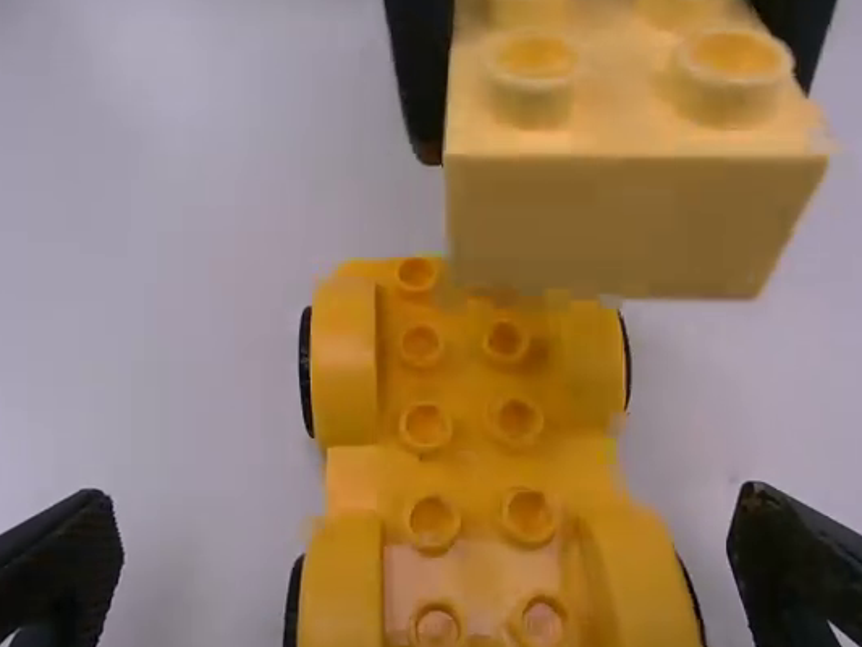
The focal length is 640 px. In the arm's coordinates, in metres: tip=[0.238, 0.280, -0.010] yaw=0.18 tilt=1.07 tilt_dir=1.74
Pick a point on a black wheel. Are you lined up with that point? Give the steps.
Black wheel: at (306, 316)
Where the gripper would land, going straight down: (421, 533)
Error right in the image ≈ -0.021 m
Error up in the image ≈ 0.038 m
Image right, in the arm's axes = (cos(yaw), sin(yaw)) = (cos(0.18), sin(0.18)) = (0.984, 0.179)
Image up, in the arm's axes = (-sin(yaw), cos(yaw)) = (-0.179, 0.984)
Move = error right × image right + error up × image up = -0.021 × (0.984, 0.179) + 0.038 × (-0.179, 0.984) = (-0.027, 0.034) m
Target = tip + move = (0.238, 0.280) + (-0.027, 0.034) = (0.211, 0.314) m
Distance to move = √((-0.027)² + 0.034²) = 0.043 m
Lined up (within 0.02 m)? 0.043 ≥ 0.02, so no
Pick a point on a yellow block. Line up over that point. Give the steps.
Yellow block: at (636, 144)
Where the gripper would land, going straight down: (421, 533)
Error right in the image ≈ 0.017 m
Error up in the image ≈ 0.013 m
Image right, in the arm's axes = (cos(yaw), sin(yaw)) = (cos(0.18), sin(0.18)) = (0.984, 0.179)
Image up, in the arm's axes = (-sin(yaw), cos(yaw)) = (-0.179, 0.984)
Move = error right × image right + error up × image up = 0.017 × (0.984, 0.179) + 0.013 × (-0.179, 0.984) = (0.014, 0.016) m
Target = tip + move = (0.238, 0.280) + (0.014, 0.016) = (0.252, 0.296) m
Distance to move = √(0.014² + 0.016²) = 0.021 m
Lined up before the move (within 0.02 m)? 0.021 ≥ 0.02, so no
